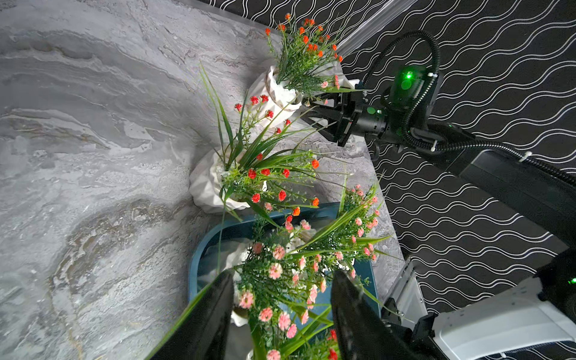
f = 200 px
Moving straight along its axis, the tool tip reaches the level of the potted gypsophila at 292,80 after 31.2 centimetres.
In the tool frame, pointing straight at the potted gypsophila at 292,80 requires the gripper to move up.
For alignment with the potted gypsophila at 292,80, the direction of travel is right.
